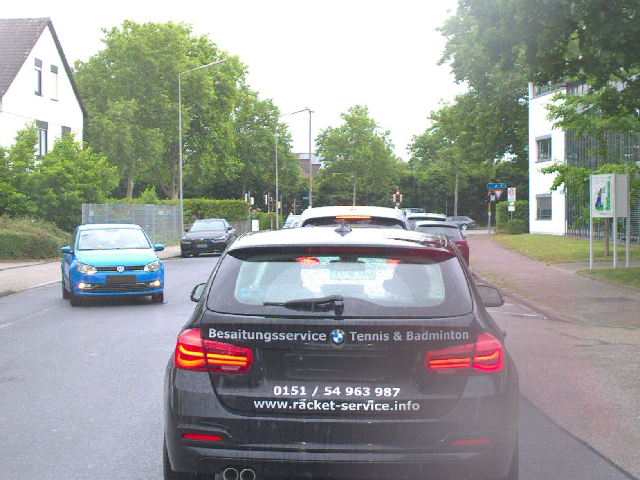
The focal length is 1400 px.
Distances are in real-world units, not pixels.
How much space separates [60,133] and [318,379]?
5808cm

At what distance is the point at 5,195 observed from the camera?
52557 mm

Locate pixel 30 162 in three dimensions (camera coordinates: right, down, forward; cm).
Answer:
(-1065, -282, 5156)

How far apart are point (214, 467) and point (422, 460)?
0.92m

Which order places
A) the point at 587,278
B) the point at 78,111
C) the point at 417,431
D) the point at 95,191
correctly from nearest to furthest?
the point at 417,431 < the point at 587,278 < the point at 95,191 < the point at 78,111

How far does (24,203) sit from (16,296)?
23.2m

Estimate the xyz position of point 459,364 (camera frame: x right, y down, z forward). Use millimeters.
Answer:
(618, 551, 6218)

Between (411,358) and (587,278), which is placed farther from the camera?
(587,278)

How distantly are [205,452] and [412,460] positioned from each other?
0.92m

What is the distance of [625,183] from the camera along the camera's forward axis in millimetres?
34906

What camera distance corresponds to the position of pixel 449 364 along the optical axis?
627cm

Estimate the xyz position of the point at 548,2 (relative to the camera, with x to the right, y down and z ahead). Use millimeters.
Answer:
(4197, -4337, 25730)

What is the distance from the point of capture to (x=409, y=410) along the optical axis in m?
6.33

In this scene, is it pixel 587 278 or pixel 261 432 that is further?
pixel 587 278

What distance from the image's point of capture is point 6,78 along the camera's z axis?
188 feet

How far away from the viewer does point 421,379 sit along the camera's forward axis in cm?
626

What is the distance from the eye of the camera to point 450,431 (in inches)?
246

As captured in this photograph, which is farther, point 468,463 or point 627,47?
point 627,47

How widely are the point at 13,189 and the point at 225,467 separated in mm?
46695

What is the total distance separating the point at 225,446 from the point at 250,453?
0.12 m

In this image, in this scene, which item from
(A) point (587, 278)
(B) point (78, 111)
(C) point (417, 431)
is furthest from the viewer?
(B) point (78, 111)

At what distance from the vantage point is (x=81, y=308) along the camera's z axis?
2412 cm

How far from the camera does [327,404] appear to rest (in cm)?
627
